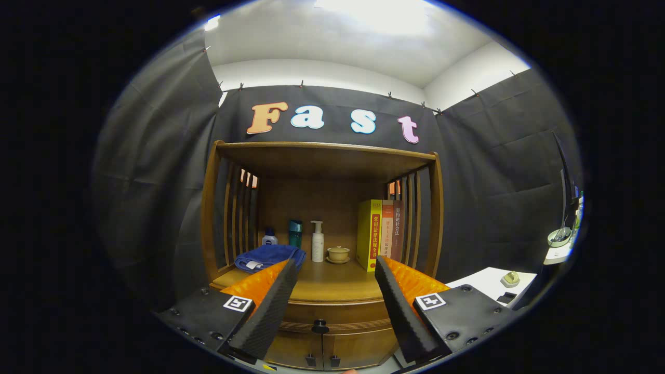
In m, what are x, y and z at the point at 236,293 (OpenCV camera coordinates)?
(-0.062, 0.070, 0.072)

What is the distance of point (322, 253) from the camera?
0.668 metres

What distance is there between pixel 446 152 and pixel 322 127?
1.153 m

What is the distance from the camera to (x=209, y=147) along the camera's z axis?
0.925m

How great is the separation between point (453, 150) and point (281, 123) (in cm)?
147.9

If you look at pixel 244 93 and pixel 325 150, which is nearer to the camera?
pixel 325 150

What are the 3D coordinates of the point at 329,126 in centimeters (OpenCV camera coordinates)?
(-6.2, -53.8, 109.8)

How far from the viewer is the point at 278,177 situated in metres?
0.687

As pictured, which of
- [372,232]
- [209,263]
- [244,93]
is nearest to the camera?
[209,263]

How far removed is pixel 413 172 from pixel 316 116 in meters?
0.888

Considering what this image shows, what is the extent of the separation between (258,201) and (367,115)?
1044 mm

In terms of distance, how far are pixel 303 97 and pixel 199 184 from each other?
1.046 m

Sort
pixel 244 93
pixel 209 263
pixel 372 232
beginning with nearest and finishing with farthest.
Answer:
pixel 209 263 → pixel 372 232 → pixel 244 93

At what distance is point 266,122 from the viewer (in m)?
1.035

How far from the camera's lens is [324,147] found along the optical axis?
0.368m

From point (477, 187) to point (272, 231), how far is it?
1.461 meters

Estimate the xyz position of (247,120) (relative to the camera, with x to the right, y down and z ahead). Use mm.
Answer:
(-674, -619, 1013)

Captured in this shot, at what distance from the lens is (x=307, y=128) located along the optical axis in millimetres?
1068

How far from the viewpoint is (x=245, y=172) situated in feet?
1.787

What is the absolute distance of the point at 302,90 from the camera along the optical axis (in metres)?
1.117

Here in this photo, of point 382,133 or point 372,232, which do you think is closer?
point 372,232

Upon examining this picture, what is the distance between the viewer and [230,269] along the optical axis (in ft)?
1.312

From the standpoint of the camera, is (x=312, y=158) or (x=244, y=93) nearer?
(x=312, y=158)
